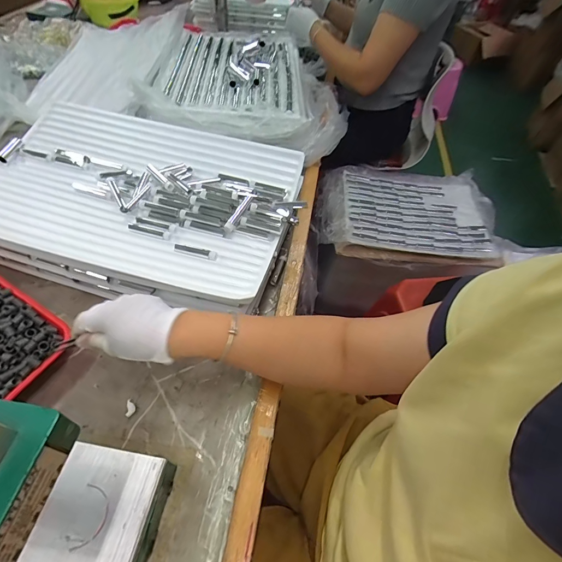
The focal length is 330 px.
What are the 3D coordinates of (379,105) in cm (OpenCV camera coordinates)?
(32.2, -57.6, 106.1)

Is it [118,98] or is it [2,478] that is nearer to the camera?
[2,478]

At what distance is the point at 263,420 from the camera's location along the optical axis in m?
0.41

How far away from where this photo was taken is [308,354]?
1.188 ft

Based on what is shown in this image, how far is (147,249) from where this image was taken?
1.518 ft

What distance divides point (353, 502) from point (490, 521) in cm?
19.1

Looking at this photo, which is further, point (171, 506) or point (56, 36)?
point (56, 36)

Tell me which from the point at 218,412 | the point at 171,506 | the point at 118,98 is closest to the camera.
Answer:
the point at 171,506

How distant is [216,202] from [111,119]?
1.008 feet

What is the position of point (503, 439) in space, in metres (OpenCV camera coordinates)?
(0.136, 0.097, 0.199)

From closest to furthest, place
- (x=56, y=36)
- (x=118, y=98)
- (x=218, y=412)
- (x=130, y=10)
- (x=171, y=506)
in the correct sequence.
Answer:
(x=171, y=506), (x=218, y=412), (x=118, y=98), (x=56, y=36), (x=130, y=10)

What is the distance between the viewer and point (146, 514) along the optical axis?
323 mm

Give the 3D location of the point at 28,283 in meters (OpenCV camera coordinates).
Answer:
(-0.408, 0.004, 0.527)

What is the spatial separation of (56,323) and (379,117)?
3.701 feet

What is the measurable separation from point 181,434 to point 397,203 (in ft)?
2.95

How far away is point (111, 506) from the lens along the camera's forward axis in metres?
0.33

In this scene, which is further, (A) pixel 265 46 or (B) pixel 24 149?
(A) pixel 265 46

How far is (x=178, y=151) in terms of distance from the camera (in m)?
0.59

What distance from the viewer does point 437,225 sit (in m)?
0.97

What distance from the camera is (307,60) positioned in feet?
3.75

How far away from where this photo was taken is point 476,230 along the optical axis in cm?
96.2

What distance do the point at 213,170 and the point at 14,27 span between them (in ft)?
3.81

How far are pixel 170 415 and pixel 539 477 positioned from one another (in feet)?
1.26
